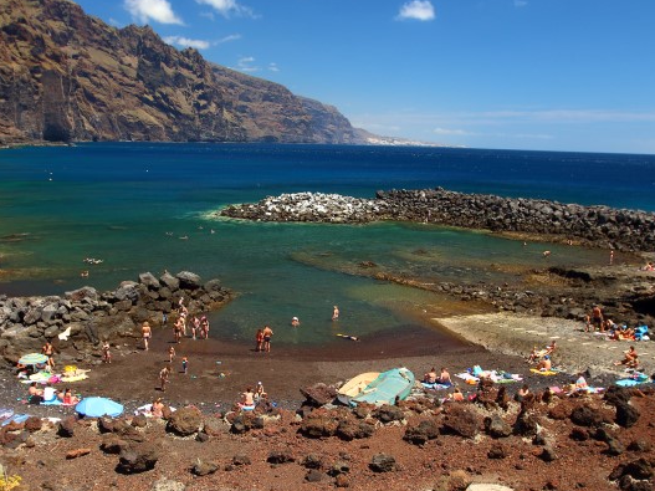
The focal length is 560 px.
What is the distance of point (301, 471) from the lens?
52.7ft

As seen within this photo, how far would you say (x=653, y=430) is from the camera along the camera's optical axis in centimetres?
1760

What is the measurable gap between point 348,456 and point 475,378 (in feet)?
33.6

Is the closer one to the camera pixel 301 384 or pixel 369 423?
pixel 369 423

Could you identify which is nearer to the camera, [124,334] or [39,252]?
[124,334]

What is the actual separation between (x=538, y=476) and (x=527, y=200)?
6781 cm

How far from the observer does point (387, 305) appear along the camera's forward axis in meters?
36.9

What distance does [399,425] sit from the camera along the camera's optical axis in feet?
61.6

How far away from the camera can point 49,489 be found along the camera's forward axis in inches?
581

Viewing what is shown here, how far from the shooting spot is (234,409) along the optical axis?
20689 mm

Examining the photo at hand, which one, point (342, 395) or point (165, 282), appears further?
point (165, 282)

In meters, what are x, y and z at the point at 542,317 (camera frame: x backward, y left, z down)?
(-34.02, -13.18, 4.42)

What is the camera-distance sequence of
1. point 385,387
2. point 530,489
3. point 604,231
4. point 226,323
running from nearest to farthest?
point 530,489, point 385,387, point 226,323, point 604,231

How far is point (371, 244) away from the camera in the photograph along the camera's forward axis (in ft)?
188

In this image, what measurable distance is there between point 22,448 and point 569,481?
15.8 metres

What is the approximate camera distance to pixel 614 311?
34.2 m

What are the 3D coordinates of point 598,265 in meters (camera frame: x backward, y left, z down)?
(-49.04, -23.95, 1.77)

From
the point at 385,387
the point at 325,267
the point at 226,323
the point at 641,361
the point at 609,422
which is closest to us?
the point at 609,422

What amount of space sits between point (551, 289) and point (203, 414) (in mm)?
29064

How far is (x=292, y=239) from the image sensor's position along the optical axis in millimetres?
59279

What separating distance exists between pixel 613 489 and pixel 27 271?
41040 mm

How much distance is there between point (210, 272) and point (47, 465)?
93.6 feet

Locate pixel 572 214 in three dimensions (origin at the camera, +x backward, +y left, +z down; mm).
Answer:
(-69231, -30499, -3856)
